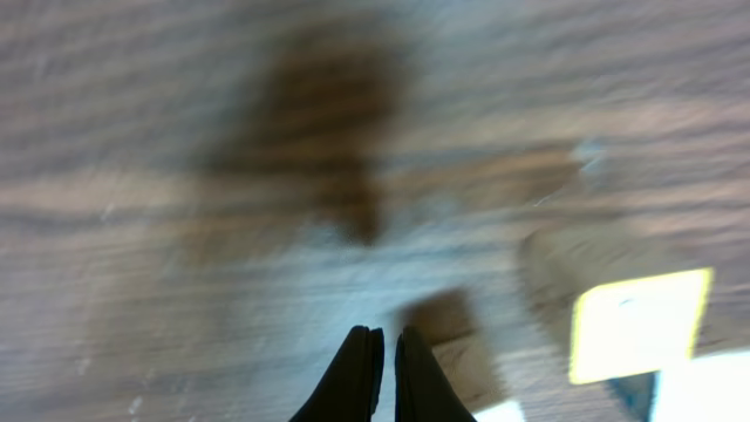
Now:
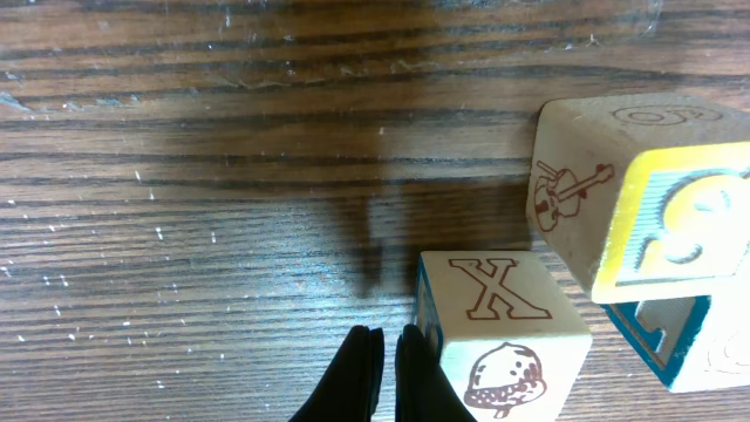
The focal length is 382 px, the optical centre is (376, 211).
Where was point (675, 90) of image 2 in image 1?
[618, 217]
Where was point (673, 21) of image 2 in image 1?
[605, 178]
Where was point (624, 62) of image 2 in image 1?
[578, 205]
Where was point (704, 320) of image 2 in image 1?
[659, 386]
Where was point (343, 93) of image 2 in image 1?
[387, 243]
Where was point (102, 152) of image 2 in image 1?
[221, 294]
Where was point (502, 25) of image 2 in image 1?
[491, 192]
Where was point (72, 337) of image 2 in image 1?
out of view
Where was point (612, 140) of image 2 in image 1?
[569, 276]
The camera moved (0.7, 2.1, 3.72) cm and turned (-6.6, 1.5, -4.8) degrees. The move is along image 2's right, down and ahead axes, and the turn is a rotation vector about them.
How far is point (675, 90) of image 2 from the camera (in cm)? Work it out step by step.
Match in image 1: (618, 217)
Lens distortion: small
Without the rotation = (618, 217) rotated by (6.6, -1.5, 4.8) degrees = (605, 193)
Parallax in y = 193 - 90 = 103 px
Pixels from centre = 193 - 211 = -18 px
Depth = (focal length * move down - pixels from centre * move ahead) / parallax = (382 * 2.1 - (-18) * 3.72) / 103 = (802.2 - (-66.96)) / 103 = 869.16 / 103 = 8.4 cm
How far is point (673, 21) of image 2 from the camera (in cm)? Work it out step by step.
Match in image 1: (605, 178)
Lens distortion: small
Without the rotation = (605, 178) rotated by (6.6, -1.5, 4.8) degrees = (598, 153)
Parallax in y = 153 - 21 = 132 px
Pixels from centre = 153 - 211 = -58 px
Depth = (focal length * move down - pixels from centre * move ahead) / parallax = (382 * 2.1 - (-58) * 3.72) / 132 = (802.2 - (-215.76)) / 132 = 1017.96 / 132 = 7.7 cm
